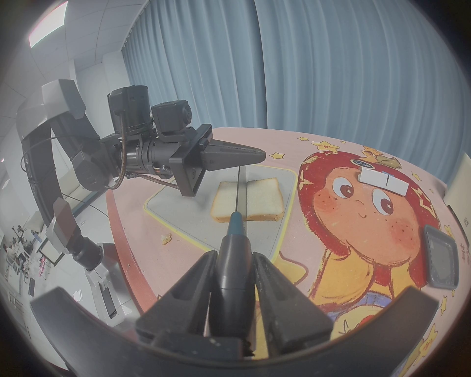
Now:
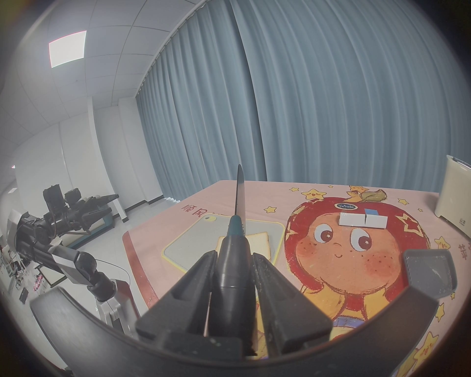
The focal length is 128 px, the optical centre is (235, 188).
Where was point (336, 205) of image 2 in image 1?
[352, 160]
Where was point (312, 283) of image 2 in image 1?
[337, 247]
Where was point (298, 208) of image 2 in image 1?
[310, 157]
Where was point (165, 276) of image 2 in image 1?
[147, 234]
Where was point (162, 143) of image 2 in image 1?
[151, 96]
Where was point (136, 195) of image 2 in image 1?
hidden
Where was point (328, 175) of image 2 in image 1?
[334, 135]
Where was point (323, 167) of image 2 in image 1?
[330, 125]
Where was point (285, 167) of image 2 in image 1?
[288, 120]
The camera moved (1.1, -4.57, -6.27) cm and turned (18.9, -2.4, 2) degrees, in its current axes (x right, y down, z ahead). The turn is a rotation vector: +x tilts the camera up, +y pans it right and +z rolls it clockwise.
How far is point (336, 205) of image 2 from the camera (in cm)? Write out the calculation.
In image 1: (352, 160)
Lens distortion: too large to triangulate
Depth ≈ 30.4 cm
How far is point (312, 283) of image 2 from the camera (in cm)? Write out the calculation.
In image 1: (337, 247)
Lens distortion: too large to triangulate
Depth ≈ 14.7 cm
